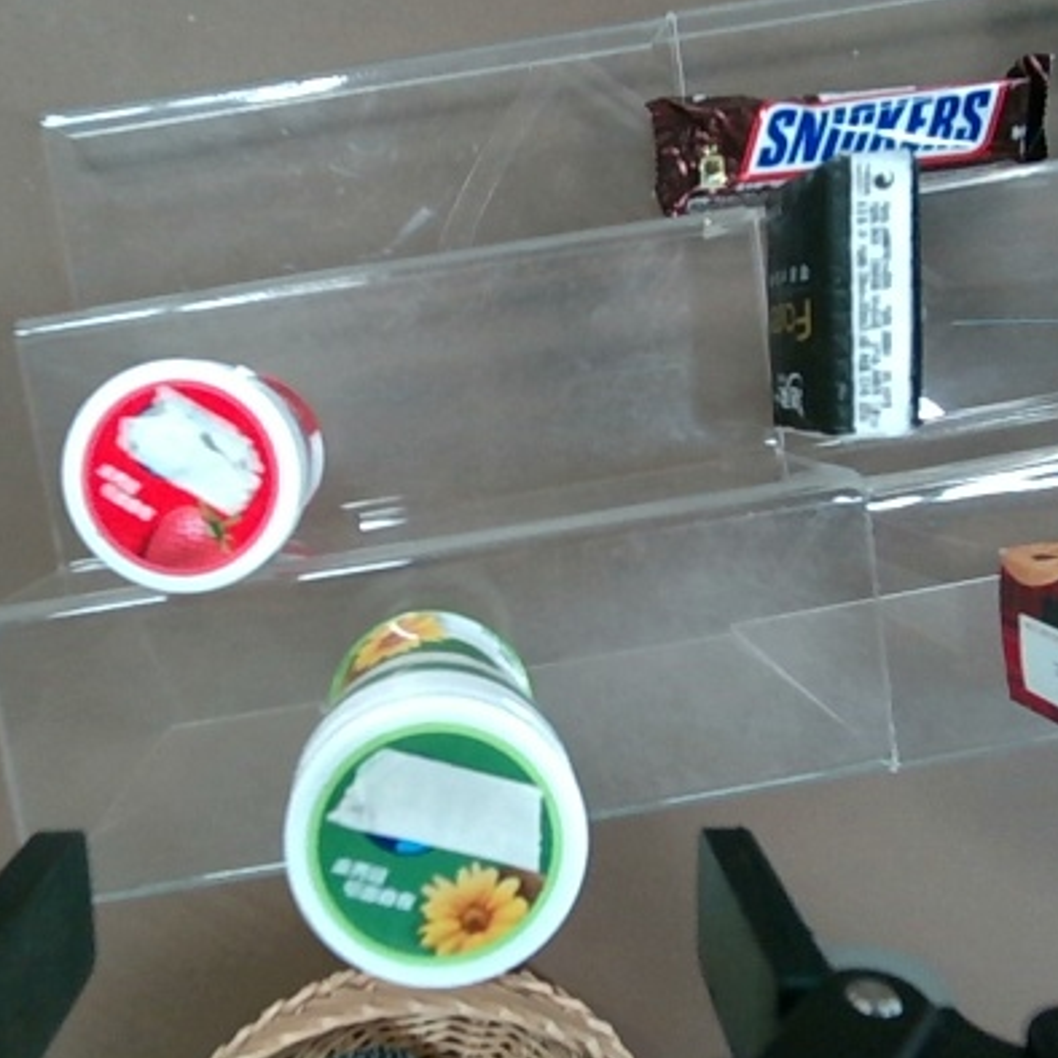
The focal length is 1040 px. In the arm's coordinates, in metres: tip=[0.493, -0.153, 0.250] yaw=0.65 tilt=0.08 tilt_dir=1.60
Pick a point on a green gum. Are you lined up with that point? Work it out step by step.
Green gum: pixel (439, 823)
Spot straight below the gripper: (402, 778)
Offset right in the picture ≈ 0.007 m
Offset up in the picture ≈ -0.008 m
Picture right, in the arm's axes = (cos(yaw), sin(yaw)) = (cos(0.65), sin(0.65)) = (0.796, 0.605)
Picture up, in the arm's axes = (-sin(yaw), cos(yaw)) = (-0.605, 0.796)
Move = offset right * picture right + offset up * picture up = 0.007 * (0.796, 0.605) + (-0.008) * (-0.605, 0.796) = (0.010, -0.002) m
Goal = tip + move = (0.493, -0.153) + (0.010, -0.002) = (0.503, -0.155) m
Length of the move = sqrt(0.010^2 + (-0.002)^2) = 0.010 m
Lined up (within 0.02 m)? 0.010 < 0.02, so yes
